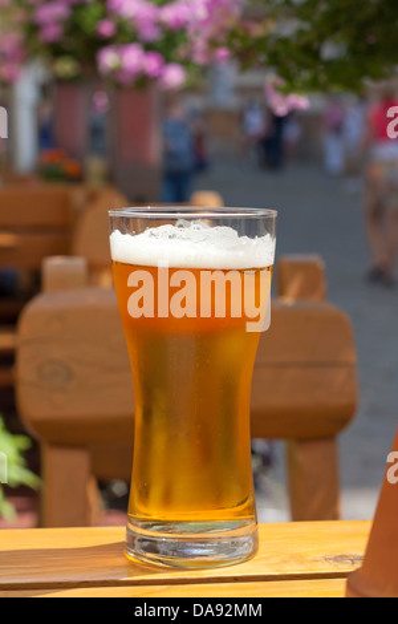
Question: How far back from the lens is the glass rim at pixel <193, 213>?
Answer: The camera is 79.6 cm from the glass rim at pixel <193, 213>.

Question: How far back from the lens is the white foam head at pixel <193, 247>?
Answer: The camera is 77.3 cm from the white foam head at pixel <193, 247>.

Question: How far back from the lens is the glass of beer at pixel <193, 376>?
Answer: The camera is 78.4 cm from the glass of beer at pixel <193, 376>.

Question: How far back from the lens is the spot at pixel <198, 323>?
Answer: The camera is 78.2 cm from the spot at pixel <198, 323>.

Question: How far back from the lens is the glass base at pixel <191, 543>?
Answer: The camera is 77.0 cm from the glass base at pixel <191, 543>.

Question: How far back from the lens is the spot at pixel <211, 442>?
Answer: The camera is 79.0 cm from the spot at pixel <211, 442>.

